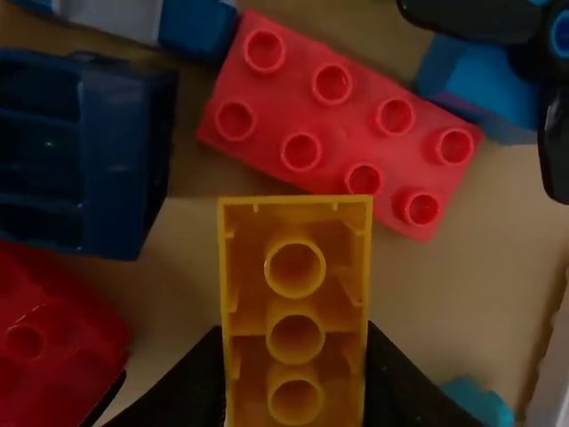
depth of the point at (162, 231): 0.10 m.
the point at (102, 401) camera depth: 0.08 m.
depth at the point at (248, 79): 0.08 m.
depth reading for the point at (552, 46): 0.07 m.
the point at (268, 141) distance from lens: 0.08 m.
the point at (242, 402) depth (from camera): 0.08 m.
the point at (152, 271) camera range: 0.10 m.
